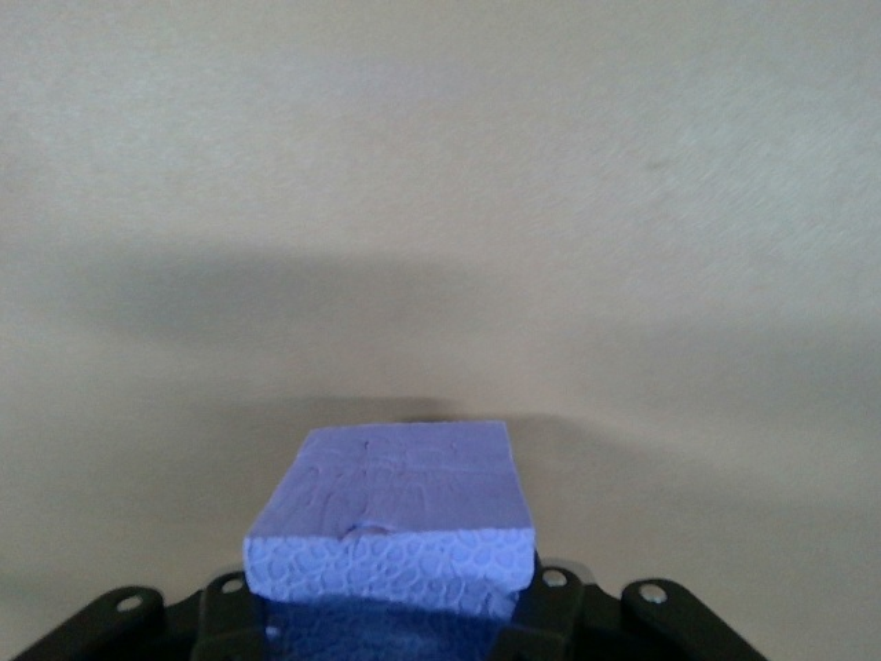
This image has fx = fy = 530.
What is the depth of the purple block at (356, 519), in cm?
11.1
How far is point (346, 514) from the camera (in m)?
0.113
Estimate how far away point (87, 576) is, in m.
0.225
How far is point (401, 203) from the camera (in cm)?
18.5
